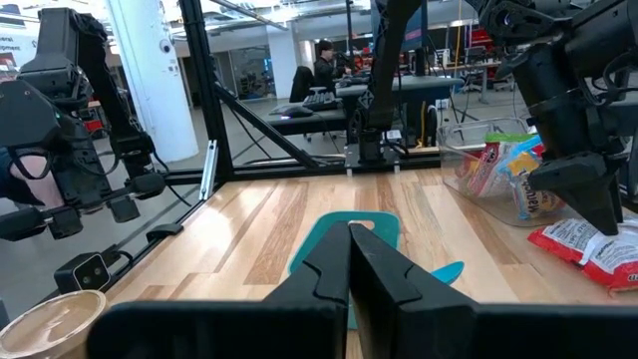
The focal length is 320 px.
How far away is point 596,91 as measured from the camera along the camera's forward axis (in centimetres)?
32.3

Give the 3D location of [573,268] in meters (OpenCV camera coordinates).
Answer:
(0.288, 0.098, 0.364)

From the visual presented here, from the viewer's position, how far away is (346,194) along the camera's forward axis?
64.4 centimetres

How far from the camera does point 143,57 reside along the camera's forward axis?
3420 millimetres

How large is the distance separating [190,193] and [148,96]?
3268 mm

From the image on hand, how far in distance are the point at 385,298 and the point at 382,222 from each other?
0.342 m

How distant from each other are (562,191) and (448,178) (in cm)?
29.8

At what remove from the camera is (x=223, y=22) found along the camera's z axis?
15.030ft

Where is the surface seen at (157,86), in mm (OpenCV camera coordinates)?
(-1757, -1039, 3500)

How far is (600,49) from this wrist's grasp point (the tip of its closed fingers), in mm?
331

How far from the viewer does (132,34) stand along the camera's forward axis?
11.017 feet

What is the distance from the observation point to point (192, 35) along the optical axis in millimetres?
693

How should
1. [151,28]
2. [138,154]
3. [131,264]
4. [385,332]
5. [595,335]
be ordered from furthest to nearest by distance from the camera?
1. [151,28]
2. [138,154]
3. [131,264]
4. [385,332]
5. [595,335]

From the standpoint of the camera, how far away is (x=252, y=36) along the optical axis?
183.77 inches

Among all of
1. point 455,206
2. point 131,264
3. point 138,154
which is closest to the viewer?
point 131,264

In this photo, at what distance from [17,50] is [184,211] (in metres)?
5.904

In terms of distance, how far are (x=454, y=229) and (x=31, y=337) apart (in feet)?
1.608

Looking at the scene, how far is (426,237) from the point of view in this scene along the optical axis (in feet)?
1.518

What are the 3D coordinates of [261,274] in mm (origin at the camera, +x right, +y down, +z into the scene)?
(-75, 120, 422)

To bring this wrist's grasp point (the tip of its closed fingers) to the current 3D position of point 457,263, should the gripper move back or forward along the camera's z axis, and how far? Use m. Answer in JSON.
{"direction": "forward", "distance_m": 0.163}

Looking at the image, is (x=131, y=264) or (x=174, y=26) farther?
(x=174, y=26)

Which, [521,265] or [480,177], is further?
[480,177]

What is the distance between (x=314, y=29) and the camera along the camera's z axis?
478.1 centimetres

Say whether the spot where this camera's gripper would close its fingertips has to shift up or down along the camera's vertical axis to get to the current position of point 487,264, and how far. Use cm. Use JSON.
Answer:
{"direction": "down", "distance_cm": 8.1}

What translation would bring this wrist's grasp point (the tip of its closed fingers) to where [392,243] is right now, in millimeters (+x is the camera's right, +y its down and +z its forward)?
(74, 52, 265)

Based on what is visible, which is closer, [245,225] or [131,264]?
[131,264]
